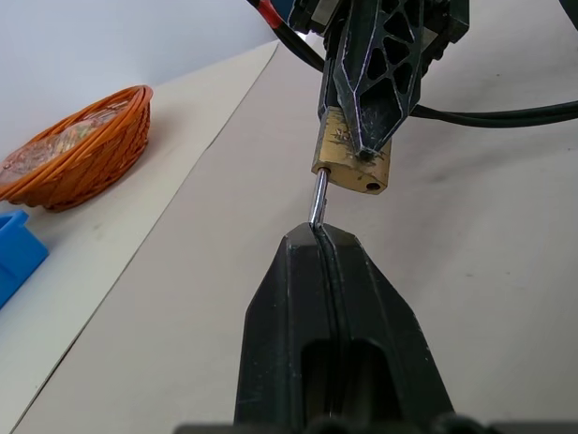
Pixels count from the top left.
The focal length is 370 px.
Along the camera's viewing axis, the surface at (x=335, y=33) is 148 millimetres out.
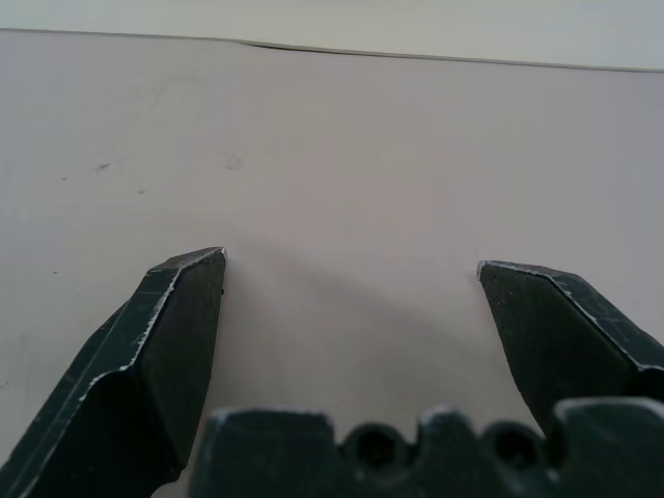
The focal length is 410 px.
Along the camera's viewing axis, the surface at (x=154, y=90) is 145 millimetres out.
